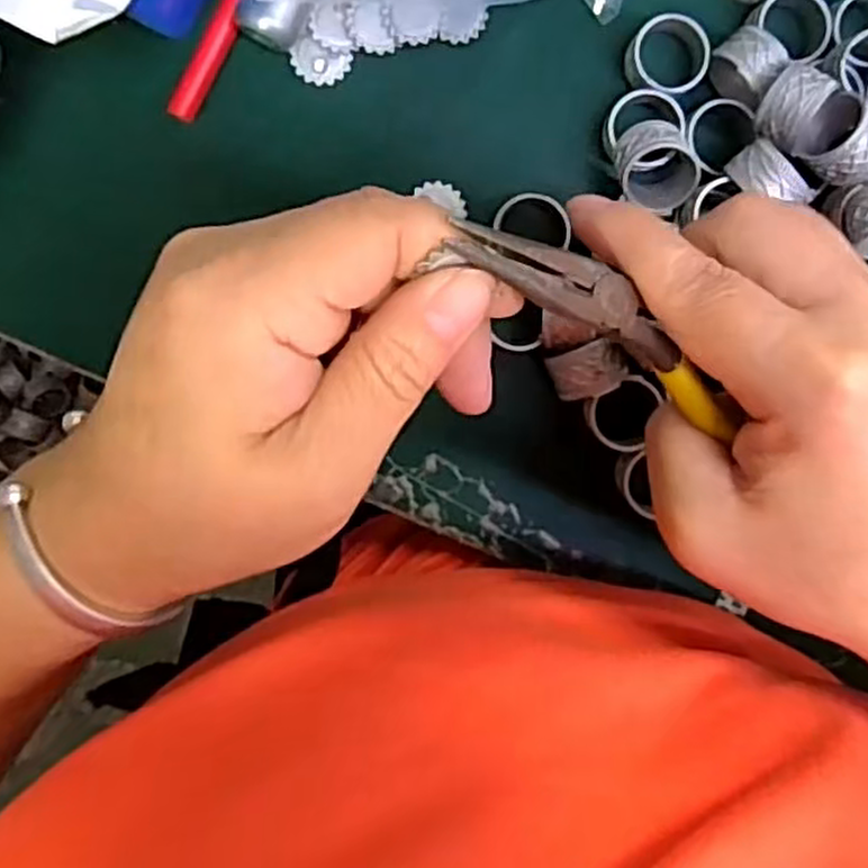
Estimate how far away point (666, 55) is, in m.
0.294
